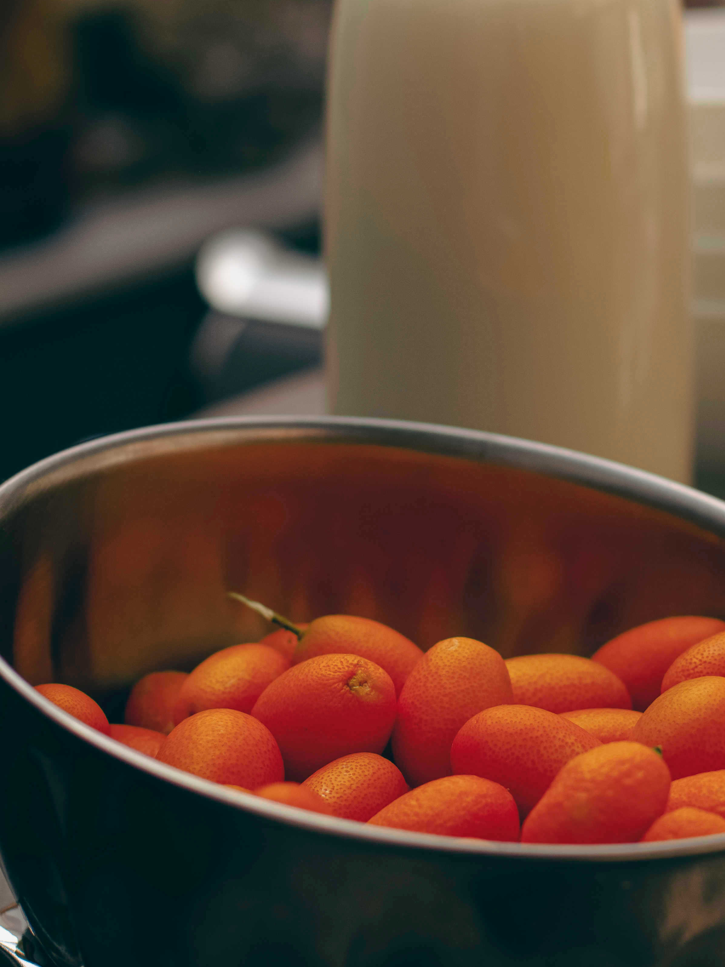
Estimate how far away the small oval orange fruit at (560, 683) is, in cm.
77.9
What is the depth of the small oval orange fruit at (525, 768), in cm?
74.0
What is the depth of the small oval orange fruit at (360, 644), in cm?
77.9
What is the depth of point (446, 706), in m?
0.759
